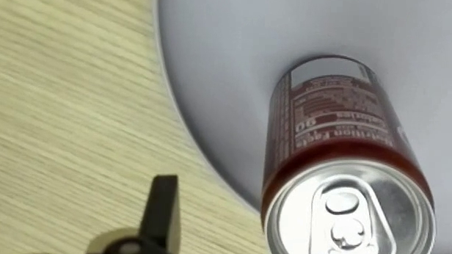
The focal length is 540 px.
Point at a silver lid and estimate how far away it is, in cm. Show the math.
Position in the image: (350, 225)
Edges: (265, 227), (434, 227)
Span in the image = 434 - 265 = 169 px
Physical span ≈ 5.4 cm
Distance from the camera = focal length · physical span / span in the image = 540 · 5.4 / 169 = 17.3 cm
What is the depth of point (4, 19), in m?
0.265
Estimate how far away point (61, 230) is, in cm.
31.4
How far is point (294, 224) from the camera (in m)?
0.175
